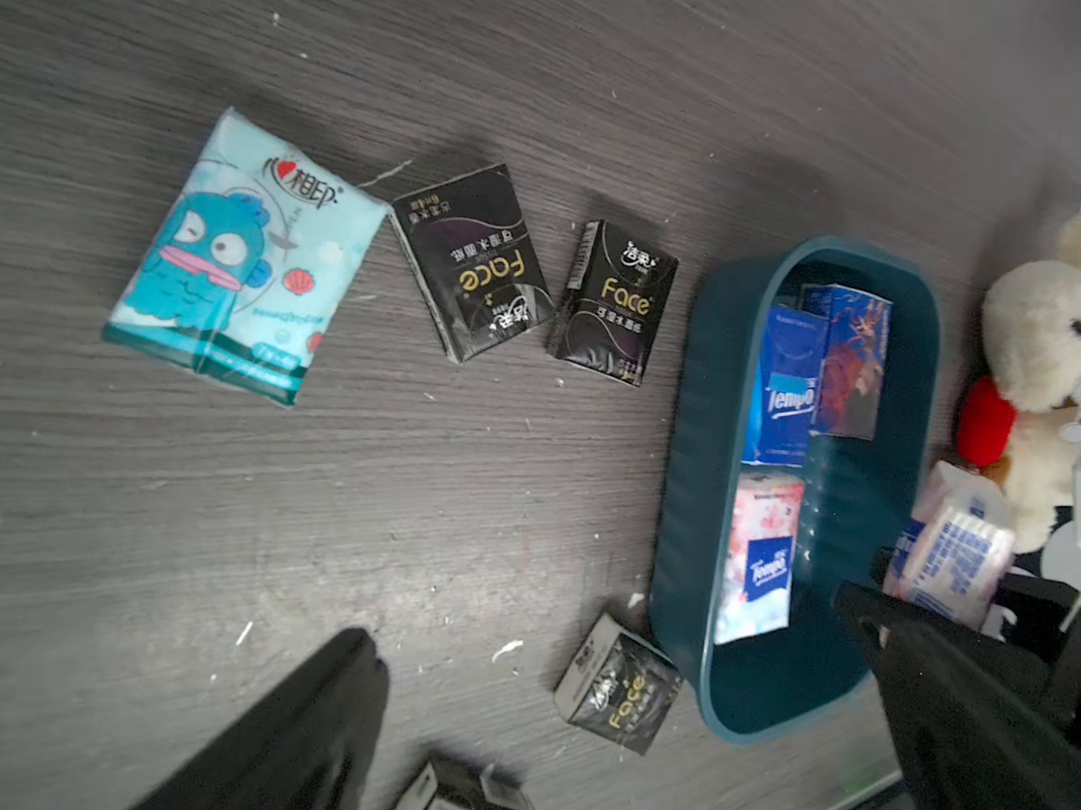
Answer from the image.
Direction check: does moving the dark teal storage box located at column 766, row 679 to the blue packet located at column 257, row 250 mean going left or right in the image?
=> left
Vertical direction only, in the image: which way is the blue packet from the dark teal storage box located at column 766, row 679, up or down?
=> up
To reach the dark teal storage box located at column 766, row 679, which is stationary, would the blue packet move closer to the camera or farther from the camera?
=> farther
